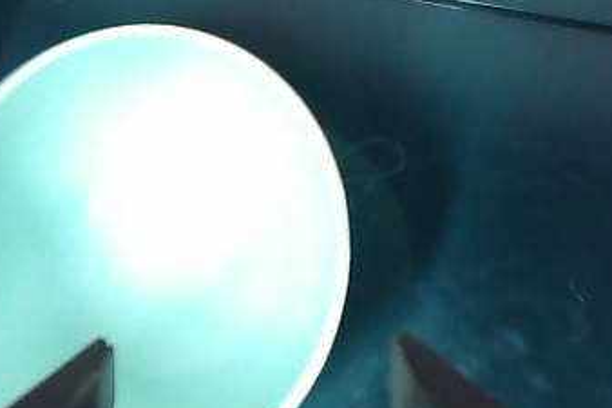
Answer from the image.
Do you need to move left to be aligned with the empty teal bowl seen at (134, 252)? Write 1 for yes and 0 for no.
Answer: 1
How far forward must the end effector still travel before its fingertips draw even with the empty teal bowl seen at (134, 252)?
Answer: 136 mm.
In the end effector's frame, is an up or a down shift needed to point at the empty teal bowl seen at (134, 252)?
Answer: Down.
